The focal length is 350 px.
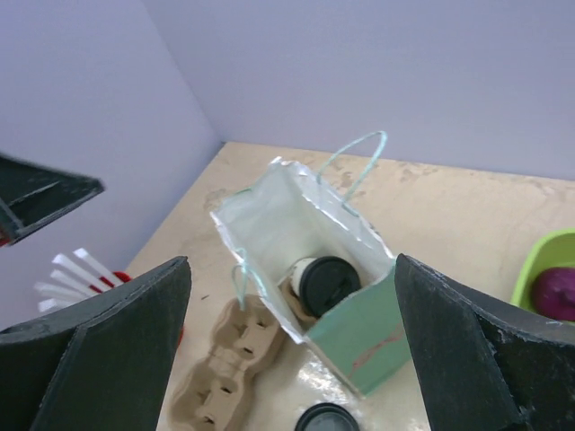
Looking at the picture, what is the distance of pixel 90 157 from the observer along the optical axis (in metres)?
0.722

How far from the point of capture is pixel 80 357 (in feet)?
0.239

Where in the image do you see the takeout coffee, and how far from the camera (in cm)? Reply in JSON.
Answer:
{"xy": [326, 284], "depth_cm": 47.7}

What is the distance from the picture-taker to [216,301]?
2.194 ft

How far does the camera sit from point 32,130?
628 millimetres

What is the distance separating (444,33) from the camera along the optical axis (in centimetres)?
51.6

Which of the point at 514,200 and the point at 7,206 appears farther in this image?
the point at 514,200

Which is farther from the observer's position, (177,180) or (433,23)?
(177,180)

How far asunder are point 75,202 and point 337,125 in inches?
22.32

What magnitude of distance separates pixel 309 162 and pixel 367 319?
54.7cm

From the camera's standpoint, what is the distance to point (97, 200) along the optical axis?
0.753 m

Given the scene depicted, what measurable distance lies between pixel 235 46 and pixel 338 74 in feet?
0.749

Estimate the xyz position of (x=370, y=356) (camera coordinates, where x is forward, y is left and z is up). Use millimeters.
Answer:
(403, -87, -156)

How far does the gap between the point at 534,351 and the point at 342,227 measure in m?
0.349

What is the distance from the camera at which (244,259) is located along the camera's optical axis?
36.1 centimetres

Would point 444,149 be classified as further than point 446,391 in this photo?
Yes

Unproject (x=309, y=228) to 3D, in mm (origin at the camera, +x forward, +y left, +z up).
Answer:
(549, -23, -12)

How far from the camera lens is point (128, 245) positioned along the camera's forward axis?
83.0 cm

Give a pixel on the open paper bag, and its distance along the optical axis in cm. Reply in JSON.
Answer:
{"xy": [358, 338], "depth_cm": 35.4}
